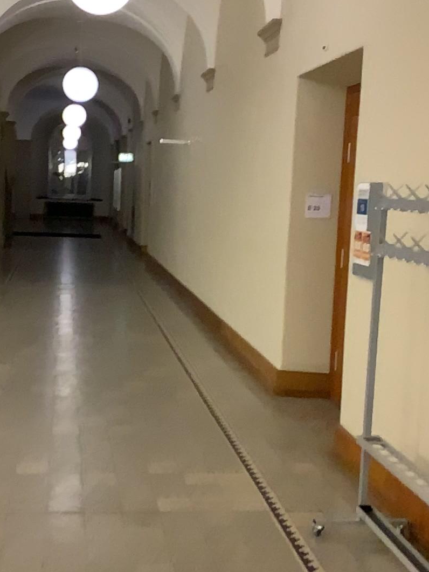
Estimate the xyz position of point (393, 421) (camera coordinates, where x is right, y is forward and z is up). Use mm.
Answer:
(933, 4561, -706)

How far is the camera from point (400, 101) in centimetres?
485

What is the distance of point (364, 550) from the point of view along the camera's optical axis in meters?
4.26

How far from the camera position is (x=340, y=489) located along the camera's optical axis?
503 cm

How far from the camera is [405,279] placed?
4.42 m

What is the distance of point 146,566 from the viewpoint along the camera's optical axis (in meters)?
3.94

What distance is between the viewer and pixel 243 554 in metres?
4.13

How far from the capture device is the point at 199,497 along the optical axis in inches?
188

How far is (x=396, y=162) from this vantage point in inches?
193

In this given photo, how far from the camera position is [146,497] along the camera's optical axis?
473cm
